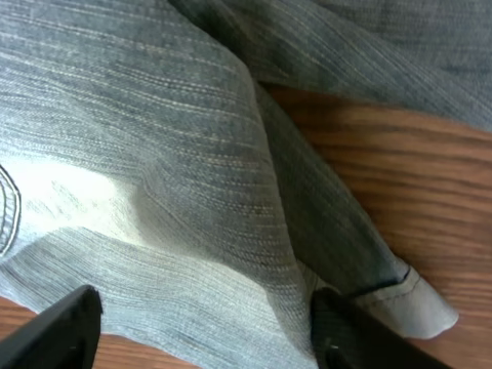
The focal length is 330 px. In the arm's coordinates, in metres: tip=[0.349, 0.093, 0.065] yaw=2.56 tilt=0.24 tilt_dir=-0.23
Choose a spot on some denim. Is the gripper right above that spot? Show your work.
Denim: pixel (98, 163)
Going straight down, the gripper lands at: (240, 183)
Offset right in the picture ≈ -0.051 m
Offset up in the picture ≈ 0.020 m
Picture right, in the arm's axes = (cos(yaw), sin(yaw)) = (cos(2.56), sin(2.56)) = (-0.836, 0.549)
Picture up, in the arm's axes = (-sin(yaw), cos(yaw)) = (-0.549, -0.836)
Move = offset right × picture right + offset up × picture up = -0.051 × (-0.836, 0.549) + 0.020 × (-0.549, -0.836) = (0.032, -0.045) m
Goal = tip + move = (0.349, 0.093) + (0.032, -0.045) = (0.381, 0.048) m
Distance to move = √(0.032² + (-0.045)²) = 0.055 m
Lined up (within 0.02 m)? 0.055 ≥ 0.02, so no
